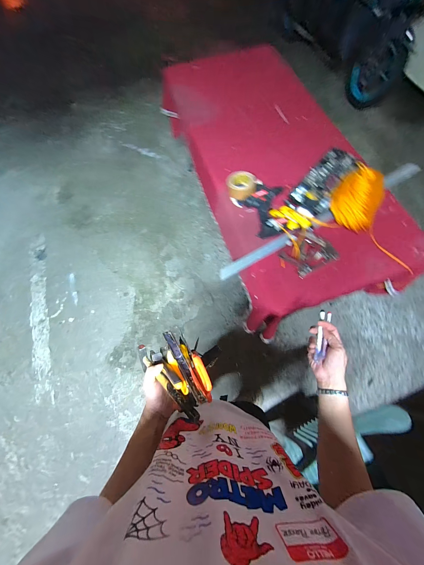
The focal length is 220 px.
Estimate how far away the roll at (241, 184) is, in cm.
91.8
